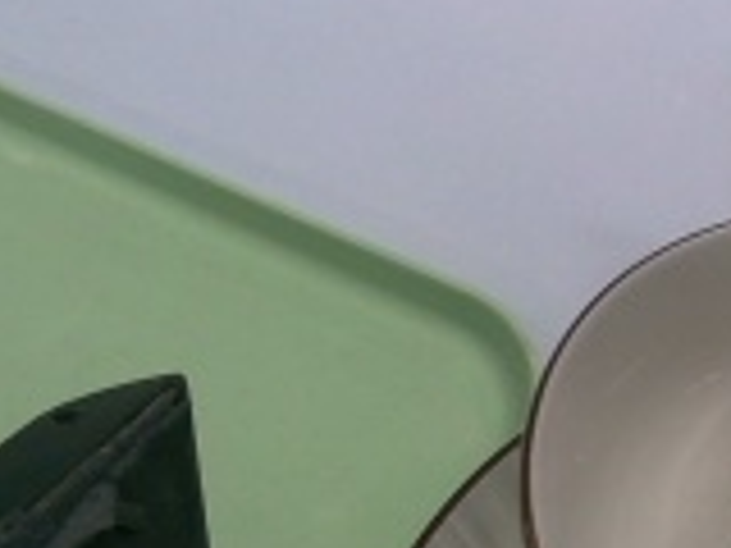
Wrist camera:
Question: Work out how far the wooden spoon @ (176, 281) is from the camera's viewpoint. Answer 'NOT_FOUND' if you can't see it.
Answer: NOT_FOUND

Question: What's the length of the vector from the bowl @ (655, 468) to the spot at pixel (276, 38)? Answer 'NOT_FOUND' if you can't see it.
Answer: Approximately 0.225 m.

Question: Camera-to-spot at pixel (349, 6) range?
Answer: Its depth is about 0.364 m.

